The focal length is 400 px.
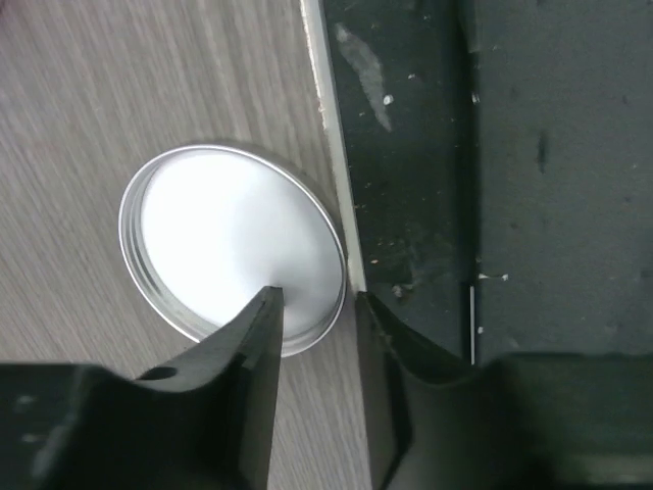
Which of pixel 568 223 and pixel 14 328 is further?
pixel 14 328

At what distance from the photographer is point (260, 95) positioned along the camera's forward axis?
120 millimetres

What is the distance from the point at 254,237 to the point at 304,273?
2.2cm

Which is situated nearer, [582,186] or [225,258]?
[582,186]

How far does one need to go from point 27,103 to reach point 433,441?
0.167 meters

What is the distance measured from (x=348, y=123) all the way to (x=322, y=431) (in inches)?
5.50

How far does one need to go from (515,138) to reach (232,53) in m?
0.084

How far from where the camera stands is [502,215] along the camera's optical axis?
12.1 cm

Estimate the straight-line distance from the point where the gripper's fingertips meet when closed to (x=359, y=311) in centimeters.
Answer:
2.6

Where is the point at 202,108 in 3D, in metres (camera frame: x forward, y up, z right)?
(0.126, 0.044, -0.040)

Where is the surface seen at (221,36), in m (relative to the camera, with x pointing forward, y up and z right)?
(0.115, 0.061, -0.030)

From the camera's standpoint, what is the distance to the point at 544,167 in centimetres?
11.1

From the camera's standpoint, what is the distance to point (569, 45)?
0.317ft

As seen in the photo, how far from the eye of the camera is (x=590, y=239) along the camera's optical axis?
0.382 feet

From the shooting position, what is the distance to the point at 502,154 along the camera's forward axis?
0.113 meters

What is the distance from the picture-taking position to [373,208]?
0.139 metres

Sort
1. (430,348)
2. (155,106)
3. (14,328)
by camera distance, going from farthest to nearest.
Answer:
(14,328) → (155,106) → (430,348)

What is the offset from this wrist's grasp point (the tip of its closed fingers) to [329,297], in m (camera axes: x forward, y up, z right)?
(0.001, -0.001, 0.004)

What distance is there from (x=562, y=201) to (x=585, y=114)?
0.079ft

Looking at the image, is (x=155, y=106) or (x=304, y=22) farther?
(x=155, y=106)

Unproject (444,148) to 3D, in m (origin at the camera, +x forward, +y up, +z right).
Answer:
(0.123, 0.030, 0.036)

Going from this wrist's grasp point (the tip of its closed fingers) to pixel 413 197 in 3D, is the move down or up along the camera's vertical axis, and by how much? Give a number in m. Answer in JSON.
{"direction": "up", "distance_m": 0.035}

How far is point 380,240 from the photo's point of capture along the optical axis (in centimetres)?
14.4

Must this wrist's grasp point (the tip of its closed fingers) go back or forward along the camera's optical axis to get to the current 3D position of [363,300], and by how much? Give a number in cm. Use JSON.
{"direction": "back", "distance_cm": 2.3}

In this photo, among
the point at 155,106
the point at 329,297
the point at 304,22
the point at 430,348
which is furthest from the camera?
the point at 329,297

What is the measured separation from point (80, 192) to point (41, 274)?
5.5 centimetres

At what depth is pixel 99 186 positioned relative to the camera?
0.150 m
